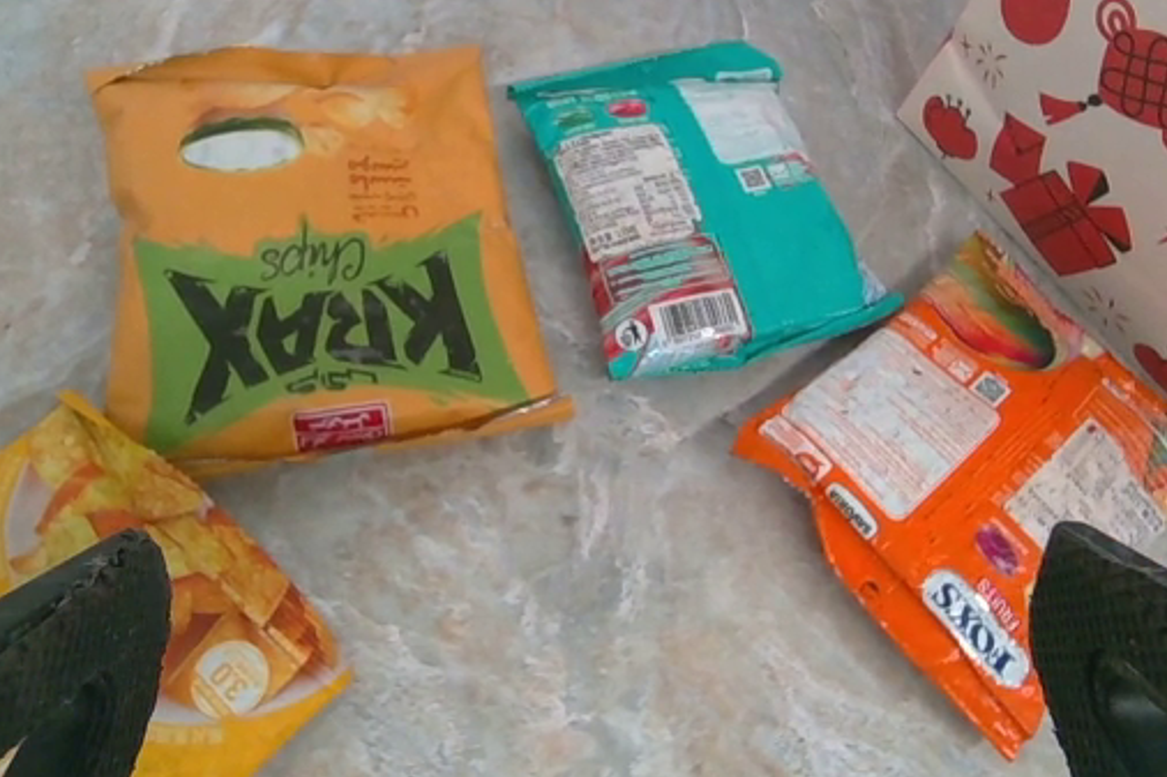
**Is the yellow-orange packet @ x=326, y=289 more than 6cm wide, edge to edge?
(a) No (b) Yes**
(b) Yes

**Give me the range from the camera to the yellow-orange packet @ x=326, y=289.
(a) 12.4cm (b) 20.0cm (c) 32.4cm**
(c) 32.4cm

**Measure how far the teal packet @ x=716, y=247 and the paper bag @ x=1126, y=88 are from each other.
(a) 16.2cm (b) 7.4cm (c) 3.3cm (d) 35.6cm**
(a) 16.2cm

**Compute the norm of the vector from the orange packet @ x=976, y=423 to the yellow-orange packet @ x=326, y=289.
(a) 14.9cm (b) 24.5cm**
(b) 24.5cm

